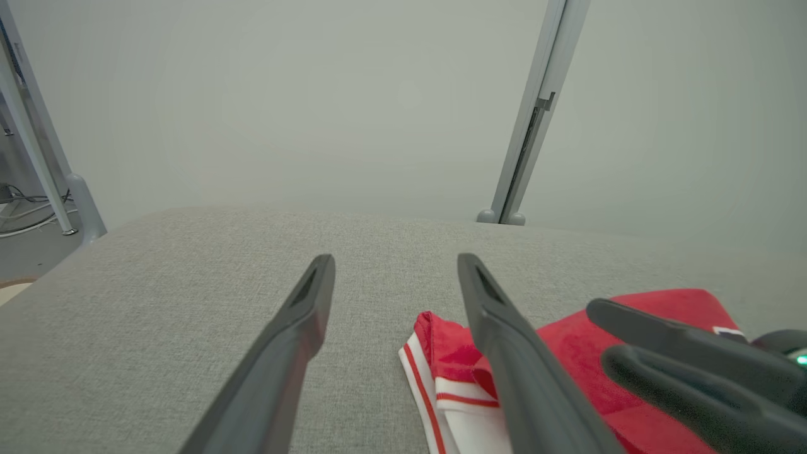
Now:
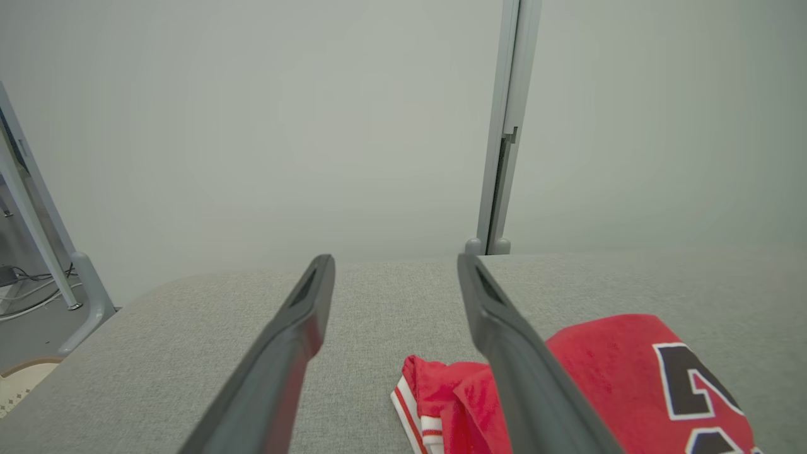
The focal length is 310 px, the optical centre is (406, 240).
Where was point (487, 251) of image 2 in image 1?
[500, 220]
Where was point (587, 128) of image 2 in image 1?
[628, 105]
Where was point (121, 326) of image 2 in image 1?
[107, 248]
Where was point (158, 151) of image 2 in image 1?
[163, 73]
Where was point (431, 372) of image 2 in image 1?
[448, 331]
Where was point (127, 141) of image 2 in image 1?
[131, 58]
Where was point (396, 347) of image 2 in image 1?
[406, 302]
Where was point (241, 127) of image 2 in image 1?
[255, 55]
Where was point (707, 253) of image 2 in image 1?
[737, 251]
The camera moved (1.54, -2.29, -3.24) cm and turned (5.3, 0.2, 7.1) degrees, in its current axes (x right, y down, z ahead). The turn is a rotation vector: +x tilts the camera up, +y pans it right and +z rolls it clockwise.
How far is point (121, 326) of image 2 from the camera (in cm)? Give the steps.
Match in image 1: (107, 248)
Lens distortion: too large to triangulate
Estimated depth ≈ 32.5 cm
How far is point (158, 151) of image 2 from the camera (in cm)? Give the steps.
Match in image 1: (163, 73)
Lens distortion: too large to triangulate
Estimated depth ≈ 63.1 cm
